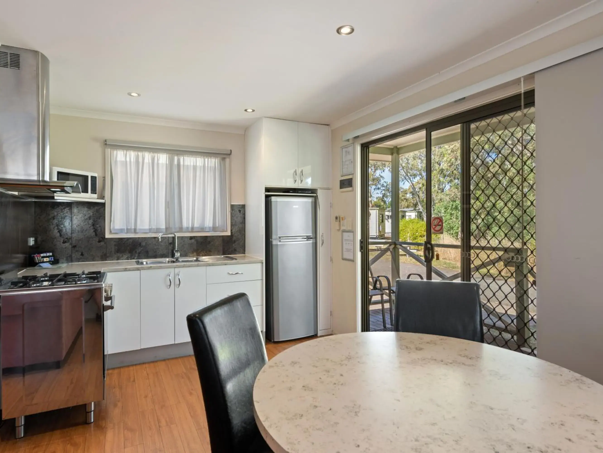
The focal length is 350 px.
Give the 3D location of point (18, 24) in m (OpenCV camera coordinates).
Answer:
(-1.63, -1.16, 1.96)

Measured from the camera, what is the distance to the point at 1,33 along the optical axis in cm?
204

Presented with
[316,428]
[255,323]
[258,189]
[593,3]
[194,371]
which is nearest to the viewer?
[316,428]

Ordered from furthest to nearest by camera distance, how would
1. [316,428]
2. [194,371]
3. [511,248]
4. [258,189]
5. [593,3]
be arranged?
[258,189] > [194,371] > [511,248] > [593,3] > [316,428]

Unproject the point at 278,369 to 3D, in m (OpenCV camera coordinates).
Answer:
(-0.08, 0.51, 1.26)

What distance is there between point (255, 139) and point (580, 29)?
2.86m

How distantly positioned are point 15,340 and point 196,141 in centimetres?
262

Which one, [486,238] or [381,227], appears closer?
[486,238]

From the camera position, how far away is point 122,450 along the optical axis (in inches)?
79.6

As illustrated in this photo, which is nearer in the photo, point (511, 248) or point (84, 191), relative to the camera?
point (511, 248)

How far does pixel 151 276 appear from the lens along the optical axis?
326 cm

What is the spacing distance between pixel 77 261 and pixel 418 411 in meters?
3.58

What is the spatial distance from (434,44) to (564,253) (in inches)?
59.0

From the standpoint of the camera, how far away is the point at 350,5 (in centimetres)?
188

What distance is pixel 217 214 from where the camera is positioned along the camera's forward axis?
4117mm

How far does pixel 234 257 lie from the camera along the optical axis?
400 cm

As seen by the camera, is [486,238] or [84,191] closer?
[486,238]

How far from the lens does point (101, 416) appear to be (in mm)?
2389

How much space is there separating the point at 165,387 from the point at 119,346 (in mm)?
665

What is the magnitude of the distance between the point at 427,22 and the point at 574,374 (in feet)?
6.18

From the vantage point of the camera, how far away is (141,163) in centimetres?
370

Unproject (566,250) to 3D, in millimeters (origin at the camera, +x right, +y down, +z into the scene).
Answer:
(1491, 135, 2033)

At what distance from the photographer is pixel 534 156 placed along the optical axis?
2.29 metres
